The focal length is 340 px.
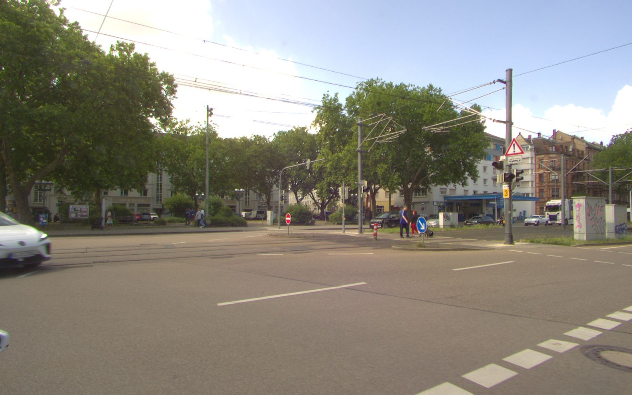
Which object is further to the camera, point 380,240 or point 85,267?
point 380,240

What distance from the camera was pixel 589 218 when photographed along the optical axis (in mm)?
16504

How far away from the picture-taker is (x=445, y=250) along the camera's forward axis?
12545mm

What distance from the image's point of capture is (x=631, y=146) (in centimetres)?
7268

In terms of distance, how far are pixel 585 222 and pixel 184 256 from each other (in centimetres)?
1787

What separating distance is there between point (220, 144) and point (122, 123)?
30.8 m

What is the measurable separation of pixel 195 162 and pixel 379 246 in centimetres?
4782

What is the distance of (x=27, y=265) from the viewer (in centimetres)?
860

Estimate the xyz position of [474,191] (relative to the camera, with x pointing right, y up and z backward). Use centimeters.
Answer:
(3579, 133, -7777)

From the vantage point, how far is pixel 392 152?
44.4m

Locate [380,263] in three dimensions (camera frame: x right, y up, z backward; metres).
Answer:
(1.81, -1.79, -9.73)

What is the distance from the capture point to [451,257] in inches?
444

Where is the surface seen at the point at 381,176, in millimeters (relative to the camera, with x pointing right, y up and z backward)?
(8624, 2617, -45119)

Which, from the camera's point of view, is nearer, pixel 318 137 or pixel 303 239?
pixel 303 239

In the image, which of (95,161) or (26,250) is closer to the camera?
(26,250)

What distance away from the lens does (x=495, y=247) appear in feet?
46.5

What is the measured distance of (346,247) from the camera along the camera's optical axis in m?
13.8

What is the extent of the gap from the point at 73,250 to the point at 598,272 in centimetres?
1610

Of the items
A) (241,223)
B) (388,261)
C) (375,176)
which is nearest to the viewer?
(388,261)

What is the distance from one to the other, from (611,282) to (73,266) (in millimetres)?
12836

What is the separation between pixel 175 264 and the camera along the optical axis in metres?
9.03

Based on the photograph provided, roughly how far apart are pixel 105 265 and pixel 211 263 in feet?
8.55

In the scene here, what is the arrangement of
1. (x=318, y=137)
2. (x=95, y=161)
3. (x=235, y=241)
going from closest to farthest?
(x=235, y=241)
(x=95, y=161)
(x=318, y=137)
